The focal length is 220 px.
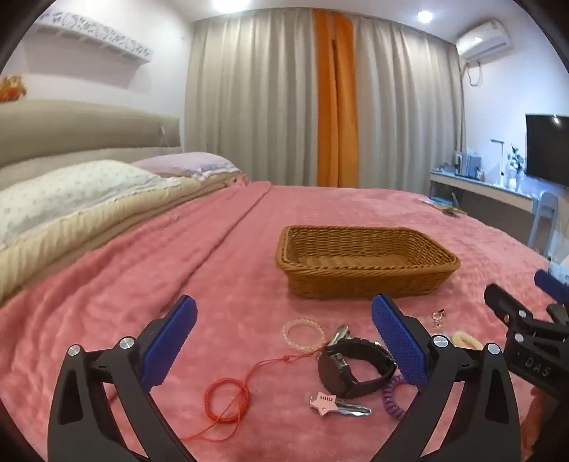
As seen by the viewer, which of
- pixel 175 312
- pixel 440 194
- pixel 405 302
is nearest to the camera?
pixel 175 312

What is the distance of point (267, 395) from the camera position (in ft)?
0.503

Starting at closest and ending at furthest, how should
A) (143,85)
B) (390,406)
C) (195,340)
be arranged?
1. (390,406)
2. (195,340)
3. (143,85)

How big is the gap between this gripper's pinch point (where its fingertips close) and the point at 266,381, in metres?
0.108

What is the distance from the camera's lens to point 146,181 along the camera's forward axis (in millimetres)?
557

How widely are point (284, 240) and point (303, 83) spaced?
2.026m

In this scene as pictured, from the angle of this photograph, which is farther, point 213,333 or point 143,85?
point 143,85

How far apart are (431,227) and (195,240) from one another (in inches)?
27.68

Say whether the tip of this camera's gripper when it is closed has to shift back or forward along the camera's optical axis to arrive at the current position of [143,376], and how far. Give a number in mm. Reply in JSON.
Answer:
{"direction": "back", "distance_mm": 80}

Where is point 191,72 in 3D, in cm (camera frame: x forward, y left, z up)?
(175.0, 101.9, 179.0)

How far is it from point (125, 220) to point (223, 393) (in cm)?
47.0

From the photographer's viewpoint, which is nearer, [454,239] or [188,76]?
[454,239]

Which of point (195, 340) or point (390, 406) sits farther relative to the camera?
point (195, 340)

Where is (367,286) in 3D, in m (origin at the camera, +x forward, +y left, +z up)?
(0.274, -0.111, -0.068)

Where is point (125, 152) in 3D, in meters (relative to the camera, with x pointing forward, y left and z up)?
(0.956, 0.922, 0.483)

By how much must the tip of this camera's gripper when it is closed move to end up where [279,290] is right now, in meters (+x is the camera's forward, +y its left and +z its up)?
(0.189, 0.007, -0.048)

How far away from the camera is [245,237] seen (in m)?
0.536

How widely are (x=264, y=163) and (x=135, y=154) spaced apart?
1235 millimetres

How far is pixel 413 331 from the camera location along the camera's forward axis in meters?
0.069

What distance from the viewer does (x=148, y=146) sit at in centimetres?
118.6

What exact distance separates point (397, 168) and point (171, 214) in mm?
2115

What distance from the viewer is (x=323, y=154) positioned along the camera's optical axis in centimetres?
197.6

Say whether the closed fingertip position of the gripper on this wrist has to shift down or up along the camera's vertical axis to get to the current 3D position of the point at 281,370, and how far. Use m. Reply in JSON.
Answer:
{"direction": "down", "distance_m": 0.096}

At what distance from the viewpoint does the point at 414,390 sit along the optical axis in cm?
13.9

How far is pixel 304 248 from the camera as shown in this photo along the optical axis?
1.392 feet

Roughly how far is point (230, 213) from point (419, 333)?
687 millimetres

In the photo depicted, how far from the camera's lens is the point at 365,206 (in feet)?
2.967
